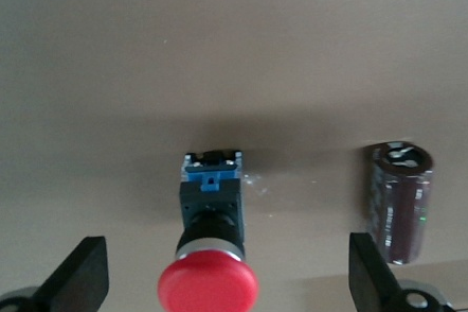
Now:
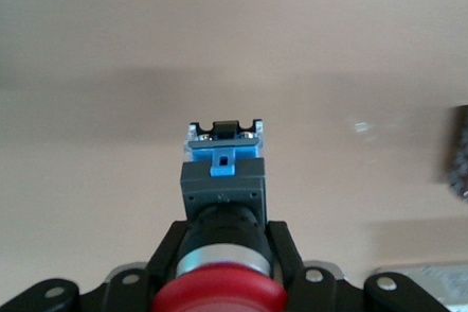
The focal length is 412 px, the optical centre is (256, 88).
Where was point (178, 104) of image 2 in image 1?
[29, 173]
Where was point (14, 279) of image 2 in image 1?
out of view
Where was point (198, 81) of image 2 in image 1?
[44, 146]
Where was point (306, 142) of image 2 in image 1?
hidden
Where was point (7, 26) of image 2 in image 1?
out of view
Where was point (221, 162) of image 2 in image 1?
moved
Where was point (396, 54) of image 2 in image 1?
[271, 96]
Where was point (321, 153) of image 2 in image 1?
hidden
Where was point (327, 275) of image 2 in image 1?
on the gripper
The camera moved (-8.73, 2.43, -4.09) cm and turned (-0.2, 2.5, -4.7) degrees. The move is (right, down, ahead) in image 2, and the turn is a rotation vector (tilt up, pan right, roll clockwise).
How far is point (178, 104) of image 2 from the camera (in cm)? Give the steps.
Match in image 1: (29, 173)
Lens distortion: small
Without the rotation = (29, 173) rotated by (0.2, -2.5, 4.7) degrees = (-1, 154)
Parallax in x = -1 - 178 = -179 px
Pixels from centre = -1 - 256 = -257 px
Depth = (focal length * move right - pixels from centre * move ahead) / parallax = (412 * (-8.73) - (-257) * (-4.09)) / (-179) = (-3596.76 - 1051.13) / (-179) = -4647.89 / (-179) = 26.0 cm
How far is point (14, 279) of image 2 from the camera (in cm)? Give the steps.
Match in image 1: out of view, so can't triangulate
Depth by eye ~ 30.9 cm
